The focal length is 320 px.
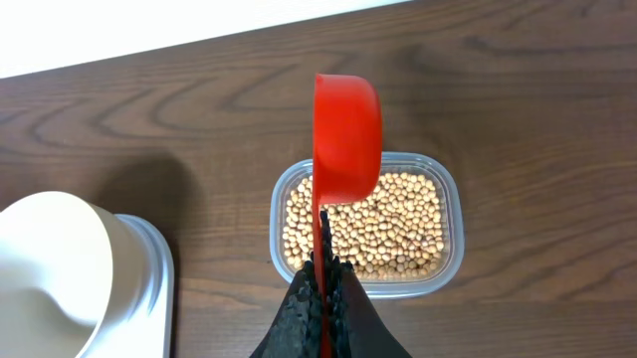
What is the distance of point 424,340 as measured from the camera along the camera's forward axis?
11.96 inches

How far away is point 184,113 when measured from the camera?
42.4 centimetres

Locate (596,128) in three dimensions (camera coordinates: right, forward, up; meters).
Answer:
(0.282, 0.320, 0.049)

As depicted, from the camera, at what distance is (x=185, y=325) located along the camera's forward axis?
354 mm

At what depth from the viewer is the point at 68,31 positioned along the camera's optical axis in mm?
423

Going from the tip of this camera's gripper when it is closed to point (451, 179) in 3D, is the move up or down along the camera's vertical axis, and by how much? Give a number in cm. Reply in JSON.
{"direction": "up", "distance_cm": 3.3}

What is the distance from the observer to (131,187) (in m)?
0.41

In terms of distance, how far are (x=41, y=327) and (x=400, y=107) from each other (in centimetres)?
44.9

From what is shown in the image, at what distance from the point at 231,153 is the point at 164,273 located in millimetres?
154

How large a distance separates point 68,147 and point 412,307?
49.4 cm

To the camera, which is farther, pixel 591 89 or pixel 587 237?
pixel 591 89

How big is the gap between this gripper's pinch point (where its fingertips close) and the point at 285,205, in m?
0.20

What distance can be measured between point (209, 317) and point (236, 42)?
1.139ft

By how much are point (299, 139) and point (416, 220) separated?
6.68 inches

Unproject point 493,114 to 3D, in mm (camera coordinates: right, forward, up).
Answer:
(190, 344, 67)

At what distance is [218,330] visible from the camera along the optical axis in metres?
0.34

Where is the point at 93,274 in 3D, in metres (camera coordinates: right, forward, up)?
(-0.242, 0.349, -0.107)

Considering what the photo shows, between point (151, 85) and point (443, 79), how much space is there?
38.3 centimetres

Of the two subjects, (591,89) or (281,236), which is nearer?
(281,236)

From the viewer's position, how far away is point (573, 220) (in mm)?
304

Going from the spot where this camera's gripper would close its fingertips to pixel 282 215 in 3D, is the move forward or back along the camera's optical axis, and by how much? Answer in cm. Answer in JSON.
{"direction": "forward", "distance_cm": 19.7}

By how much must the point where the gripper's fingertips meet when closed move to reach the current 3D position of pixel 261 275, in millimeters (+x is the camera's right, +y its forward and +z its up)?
(-59, 256, -72)

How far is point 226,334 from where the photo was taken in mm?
342

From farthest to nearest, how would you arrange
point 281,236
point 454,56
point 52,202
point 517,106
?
point 454,56
point 517,106
point 52,202
point 281,236

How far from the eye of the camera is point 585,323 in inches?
11.10

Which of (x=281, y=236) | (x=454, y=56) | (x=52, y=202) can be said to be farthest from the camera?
(x=454, y=56)

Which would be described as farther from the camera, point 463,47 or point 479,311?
point 463,47
